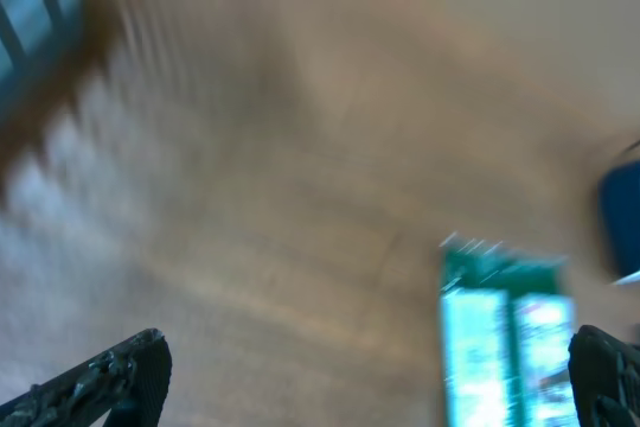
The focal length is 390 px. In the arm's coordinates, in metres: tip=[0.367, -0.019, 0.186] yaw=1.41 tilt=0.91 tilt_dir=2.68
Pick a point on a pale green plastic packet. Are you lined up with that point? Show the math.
Pale green plastic packet: pixel (505, 304)
Going straight down, the gripper lands at: (267, 364)
Error right in the image: about 0.197 m
Error up in the image: about 0.052 m
Image right, in the arm's axes = (cos(yaw), sin(yaw)) = (cos(1.41), sin(1.41)) = (0.160, 0.987)
Image up, in the arm's axes = (-sin(yaw), cos(yaw)) = (-0.987, 0.160)
Move = error right * image right + error up * image up = 0.197 * (0.160, 0.987) + 0.052 * (-0.987, 0.160) = (-0.020, 0.203) m
Goal = tip + move = (0.367, -0.019) + (-0.020, 0.203) = (0.347, 0.184) m
Distance to move = sqrt((-0.020)^2 + 0.203^2) = 0.204 m
Lined up (within 0.02 m)? 0.204 >= 0.02, so no
